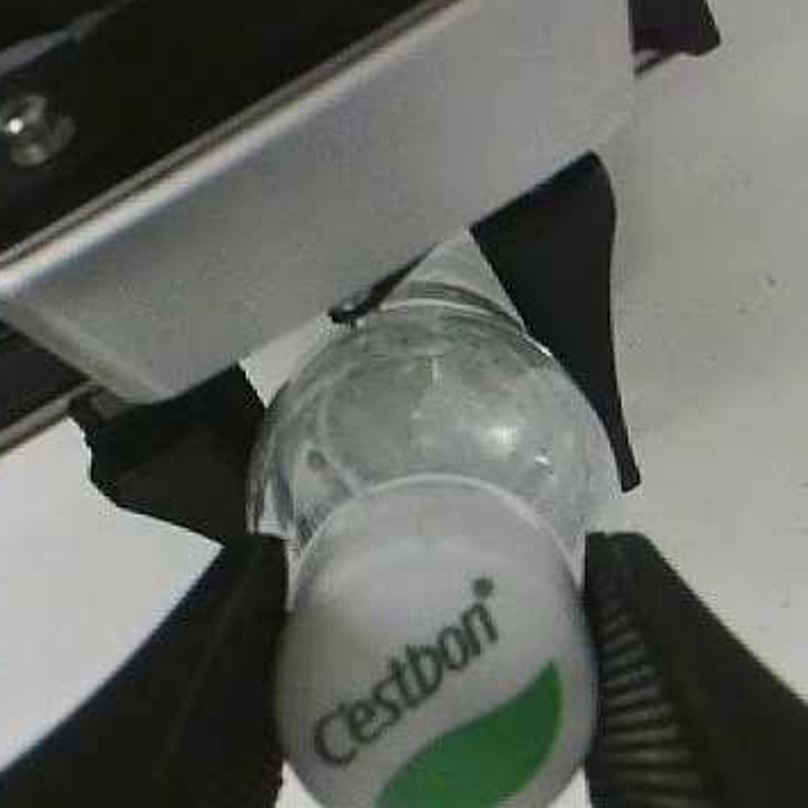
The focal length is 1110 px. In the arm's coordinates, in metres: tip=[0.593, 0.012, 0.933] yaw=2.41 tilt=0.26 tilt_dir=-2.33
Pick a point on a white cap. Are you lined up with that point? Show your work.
White cap: pixel (426, 704)
Spot straight below the gripper: (439, 619)
Gap right in the image ≈ -0.001 m
Gap up in the image ≈ 0.001 m
Image right, in the arm's axes = (cos(yaw), sin(yaw)) = (cos(2.41), sin(2.41)) = (-0.744, 0.668)
Image up, in the arm's axes = (-sin(yaw), cos(yaw)) = (-0.668, -0.744)
Move = gap right × image right + gap up × image up = -0.001 × (-0.744, 0.668) + 0.001 × (-0.668, -0.744) = (0.000, -0.001) m
New position = tip + move = (0.593, 0.012) + (0.000, -0.001) = (0.593, 0.011) m
Length of the move = √(0.000² + (-0.001)²) = 0.001 m
Lined up (within 0.02 m)? 0.001 < 0.02, so yes
